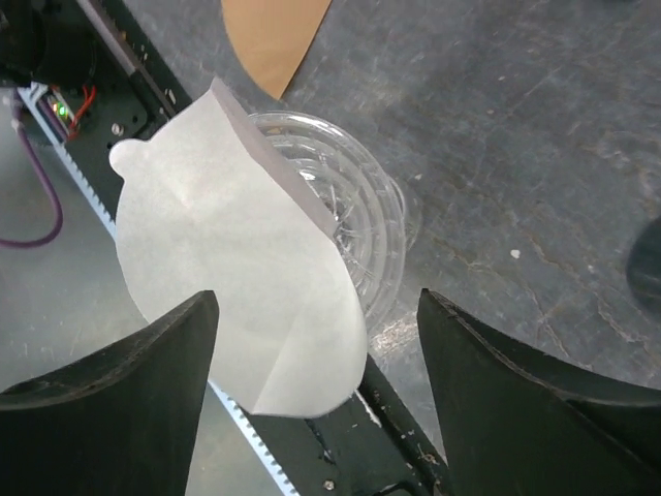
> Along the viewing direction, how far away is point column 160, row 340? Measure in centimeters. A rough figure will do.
10
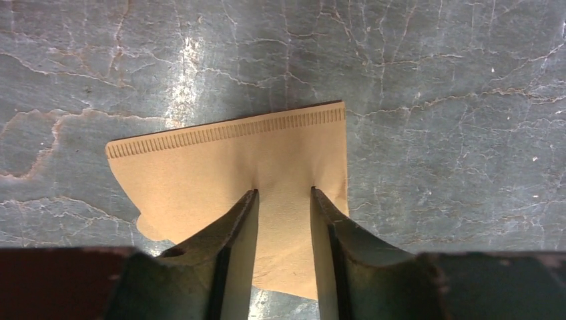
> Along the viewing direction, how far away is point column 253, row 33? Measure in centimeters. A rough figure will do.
12
